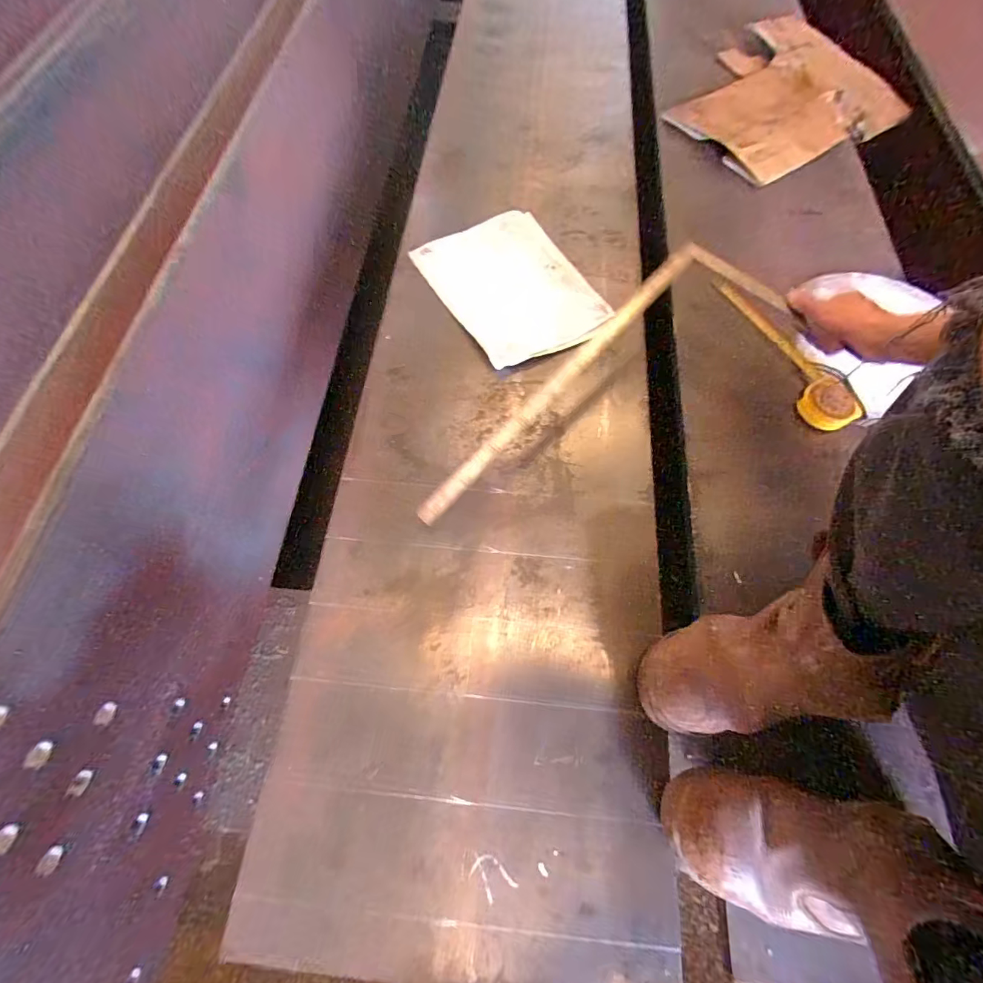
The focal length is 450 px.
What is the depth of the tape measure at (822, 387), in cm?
65.1
